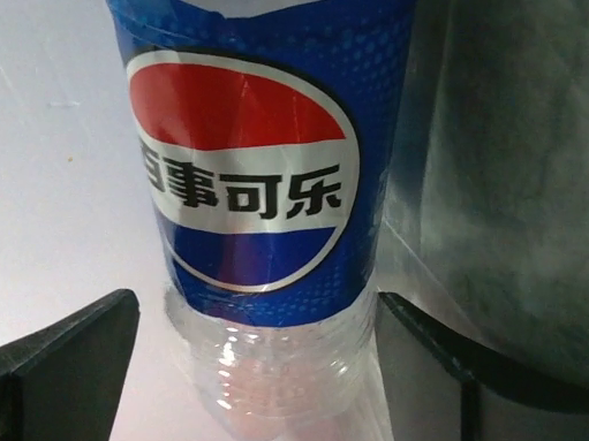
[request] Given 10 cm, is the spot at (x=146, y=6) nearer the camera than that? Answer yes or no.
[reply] Yes
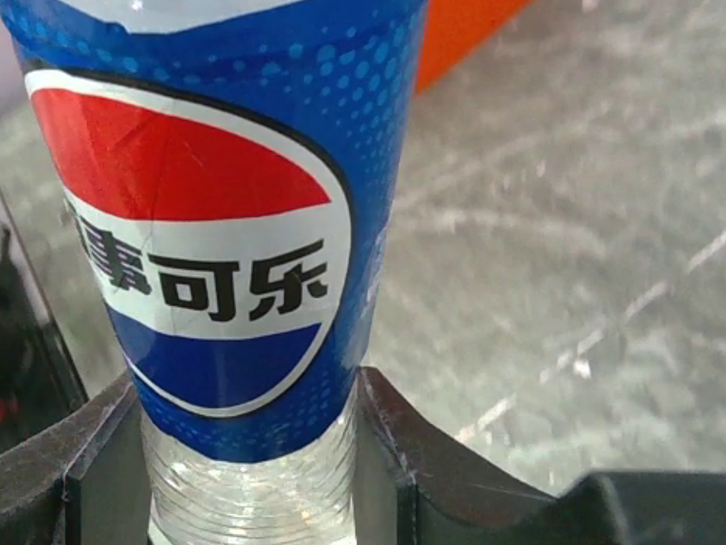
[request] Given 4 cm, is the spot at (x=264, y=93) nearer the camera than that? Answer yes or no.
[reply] No
